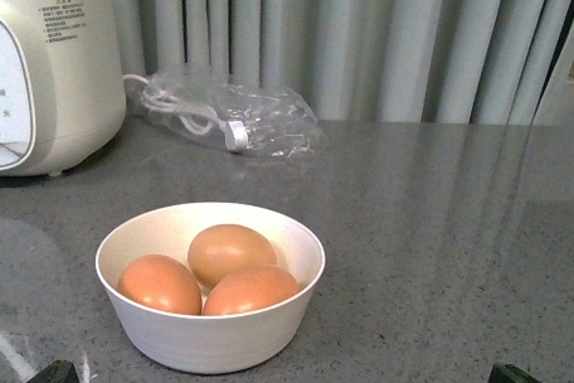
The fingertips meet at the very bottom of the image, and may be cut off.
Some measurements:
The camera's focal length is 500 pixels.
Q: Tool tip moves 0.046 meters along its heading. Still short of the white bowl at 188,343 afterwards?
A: Yep.
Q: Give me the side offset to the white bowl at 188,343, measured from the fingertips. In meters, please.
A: Lining my fingers up with the white bowl at 188,343 takes a sideways move of 0.028 meters to the left.
